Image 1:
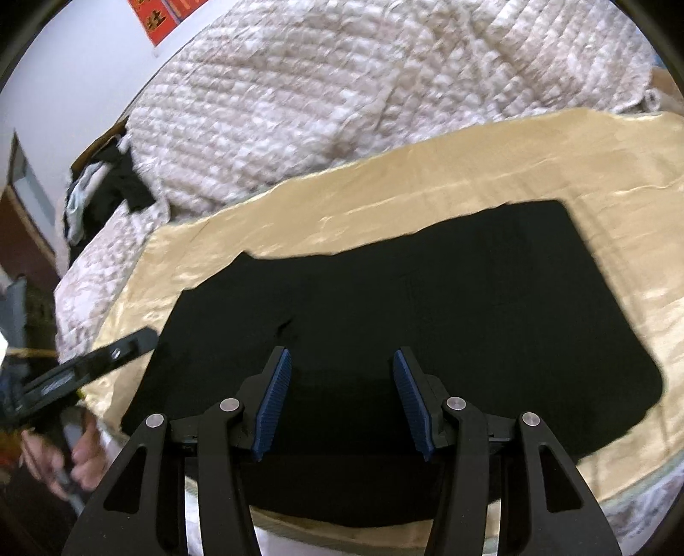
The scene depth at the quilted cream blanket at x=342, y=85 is 36 cm.
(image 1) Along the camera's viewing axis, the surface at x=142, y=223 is 52 cm out.
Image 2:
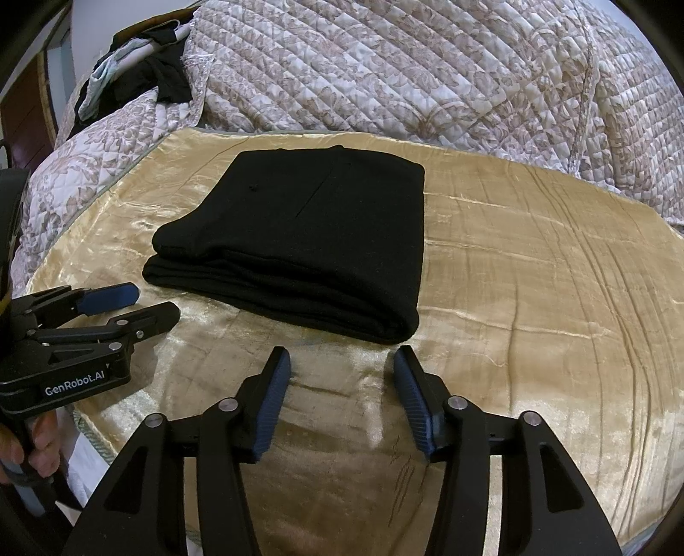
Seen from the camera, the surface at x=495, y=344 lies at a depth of 12 cm.
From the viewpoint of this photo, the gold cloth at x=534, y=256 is 16 cm away.
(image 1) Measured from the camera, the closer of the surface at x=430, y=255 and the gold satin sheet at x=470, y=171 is the surface at x=430, y=255.
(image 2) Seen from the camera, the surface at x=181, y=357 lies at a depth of 13 cm.
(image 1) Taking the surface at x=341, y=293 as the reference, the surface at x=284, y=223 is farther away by 16 cm.
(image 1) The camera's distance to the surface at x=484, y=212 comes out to 17 cm.
